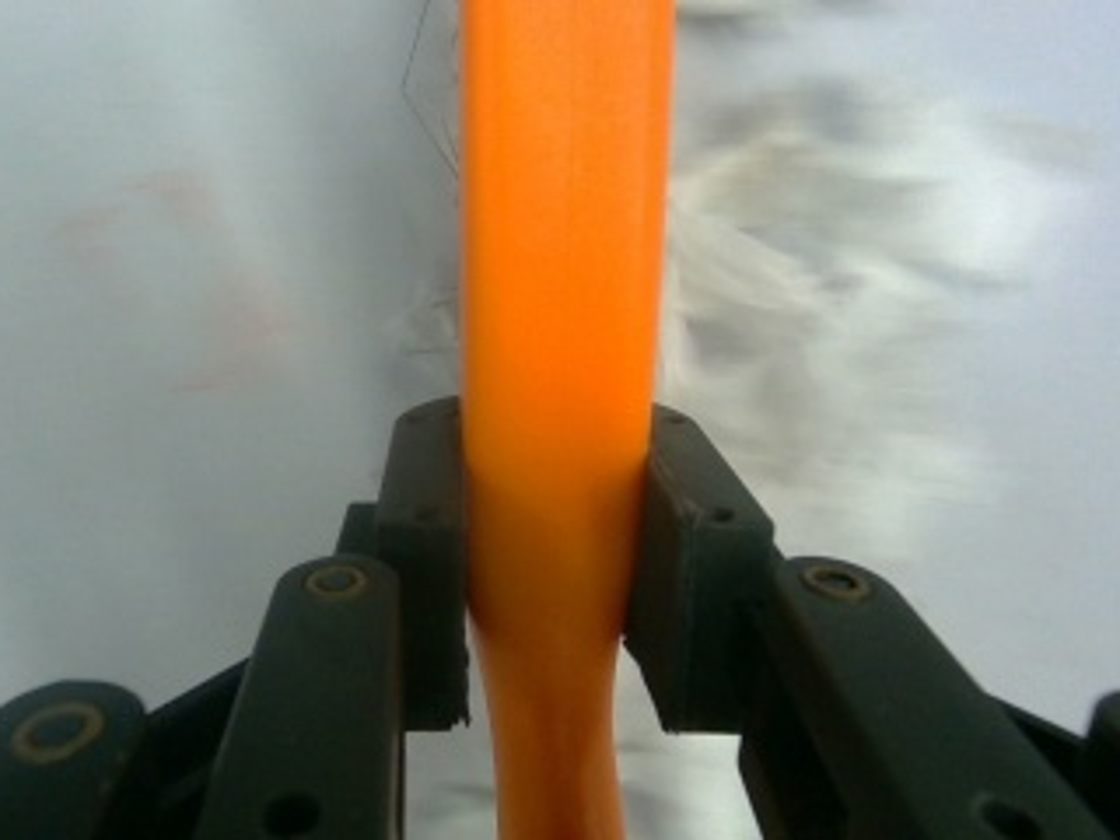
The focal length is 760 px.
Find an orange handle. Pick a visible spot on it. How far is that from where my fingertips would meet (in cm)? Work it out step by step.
Where the fingertips would meet: at (531, 463), depth ≈ 11.2 cm
Orange handle: at (568, 61), depth ≈ 7.6 cm
Ahead = object depth - fingertip depth = 7.6 - 11.2 = -3.6 cm
Right of the fingertips ≈ 0.1 cm
Down from the fingertips ≈ -4.2 cm
Distance = sqrt(ahead^2 + right^2 + down^2) = sqrt((-3.6)^2 + 0.1^2 + (-4.2)^2) = 5.5 cm
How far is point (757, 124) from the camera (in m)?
0.16
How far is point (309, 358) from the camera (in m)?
0.16
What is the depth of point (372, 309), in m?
0.16
